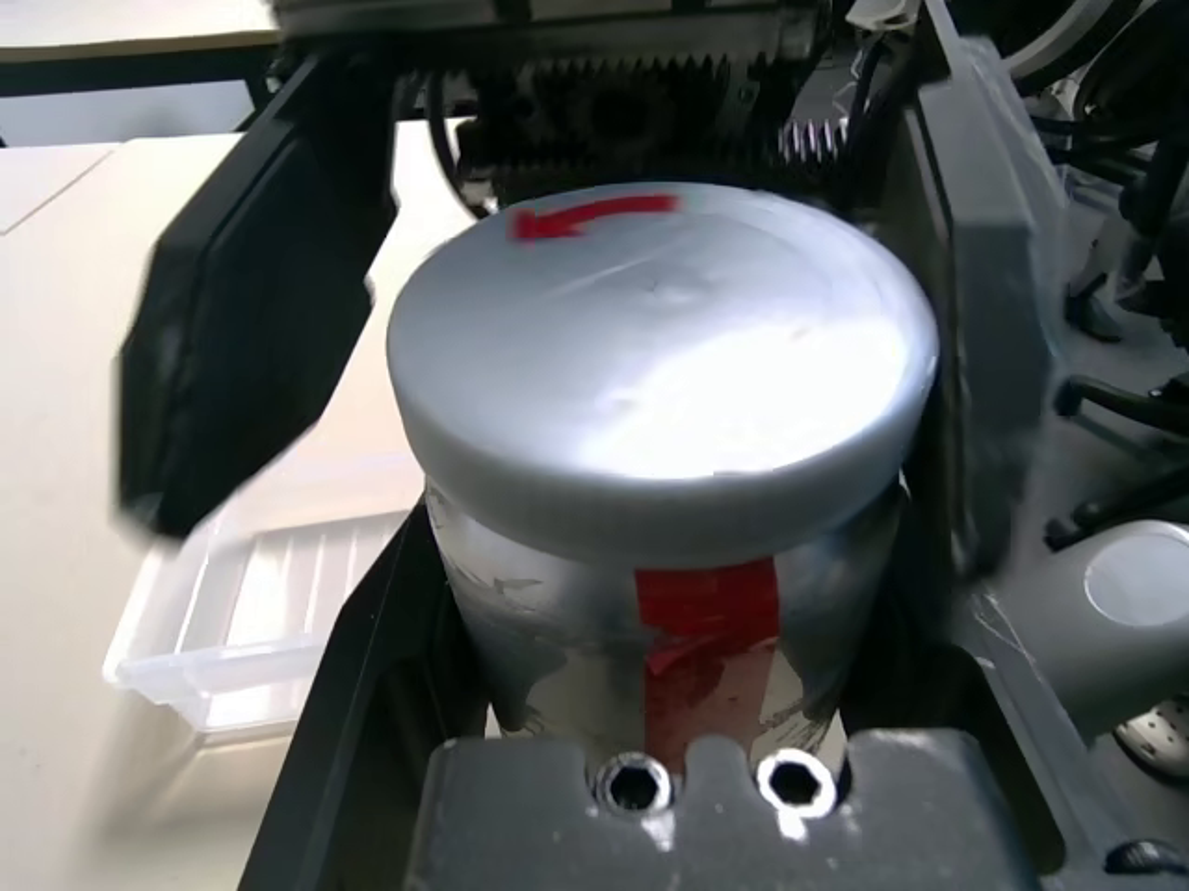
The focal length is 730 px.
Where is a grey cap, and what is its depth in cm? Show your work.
Pixel: (692, 385)
Opposite edges: (392, 375), (931, 375)
Apparent span = 931 - 392 = 539 px
Actual span: about 5.7 cm
Depth = focal length * actual span / apparent span = 730 * 5.7 / 539 = 7.7 cm
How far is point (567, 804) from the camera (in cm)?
6.5
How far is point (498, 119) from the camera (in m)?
0.127
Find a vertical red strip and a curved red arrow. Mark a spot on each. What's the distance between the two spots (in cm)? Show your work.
Vertical red strip: at (716, 617), depth: about 7.8 cm
Curved red arrow: at (563, 223), depth: about 9.9 cm
Offset in the image plane: about 5.2 cm
Depth offset = 9.9 - 7.8 = 2.1 cm
Straight-line distance = sqrt(offset in the image plane^2 + depth offset^2) = sqrt(5.2^2 + 2.1^2) = 5.6 cm
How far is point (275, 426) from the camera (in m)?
0.101
